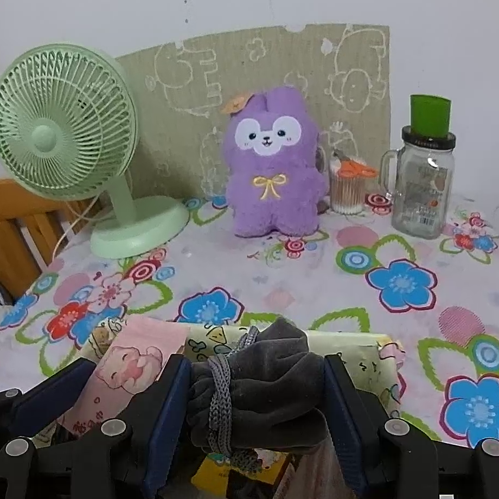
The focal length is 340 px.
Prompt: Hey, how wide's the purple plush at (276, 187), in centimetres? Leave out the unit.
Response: 11.8

